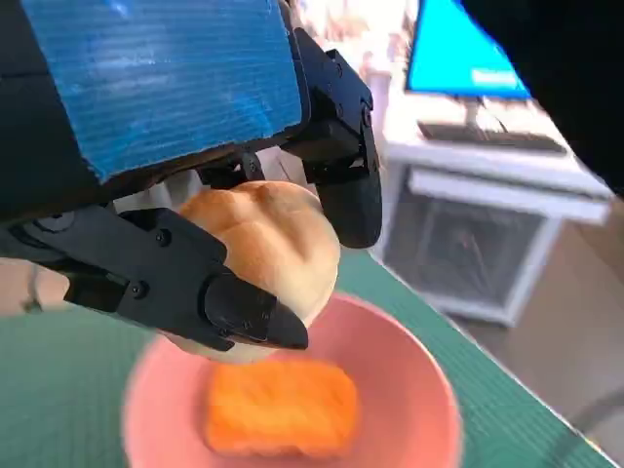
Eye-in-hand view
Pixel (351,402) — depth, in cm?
approximately 27.4 centimeters
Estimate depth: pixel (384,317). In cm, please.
approximately 31.3 centimeters
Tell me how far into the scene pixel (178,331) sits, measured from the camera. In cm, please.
approximately 8.4 centimeters
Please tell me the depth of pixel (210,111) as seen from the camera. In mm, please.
approximately 64 millimeters
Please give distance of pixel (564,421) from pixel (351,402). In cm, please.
approximately 21.6 centimeters
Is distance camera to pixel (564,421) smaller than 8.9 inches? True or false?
false
